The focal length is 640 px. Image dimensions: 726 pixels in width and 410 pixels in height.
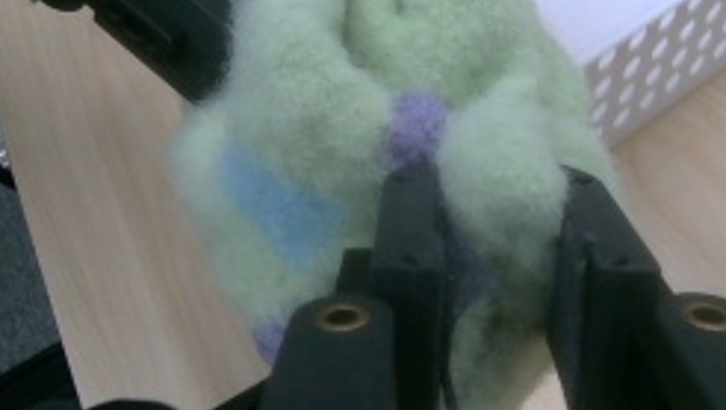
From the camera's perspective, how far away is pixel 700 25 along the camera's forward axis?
0.23m

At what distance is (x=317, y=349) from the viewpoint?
0.07 m

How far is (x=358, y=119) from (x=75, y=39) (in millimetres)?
377

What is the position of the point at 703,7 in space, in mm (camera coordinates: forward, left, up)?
(223, -127, 74)

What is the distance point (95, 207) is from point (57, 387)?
207mm

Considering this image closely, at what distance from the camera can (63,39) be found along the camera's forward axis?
41.5 cm

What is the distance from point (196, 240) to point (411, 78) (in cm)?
22.7

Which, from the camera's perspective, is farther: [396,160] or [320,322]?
[396,160]

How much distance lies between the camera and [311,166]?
9.6 cm

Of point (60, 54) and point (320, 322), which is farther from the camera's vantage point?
point (60, 54)

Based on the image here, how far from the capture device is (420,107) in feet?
0.31

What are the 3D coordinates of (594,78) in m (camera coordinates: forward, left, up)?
(0.218, -0.082, 0.045)

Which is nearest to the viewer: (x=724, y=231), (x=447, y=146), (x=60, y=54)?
(x=447, y=146)

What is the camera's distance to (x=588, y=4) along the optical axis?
32.8 centimetres

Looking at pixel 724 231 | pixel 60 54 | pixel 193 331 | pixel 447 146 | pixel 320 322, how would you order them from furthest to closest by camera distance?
pixel 60 54 → pixel 193 331 → pixel 724 231 → pixel 447 146 → pixel 320 322

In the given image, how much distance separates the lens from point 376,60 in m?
0.10

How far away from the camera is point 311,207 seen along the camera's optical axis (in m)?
0.10

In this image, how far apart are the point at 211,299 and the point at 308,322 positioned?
9.05 inches

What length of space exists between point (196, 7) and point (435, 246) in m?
0.09

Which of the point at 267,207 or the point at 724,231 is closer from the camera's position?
the point at 267,207

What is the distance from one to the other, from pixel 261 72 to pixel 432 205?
35mm

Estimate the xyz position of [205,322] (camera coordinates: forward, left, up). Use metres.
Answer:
(0.284, 0.066, -0.050)

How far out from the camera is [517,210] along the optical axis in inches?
3.29
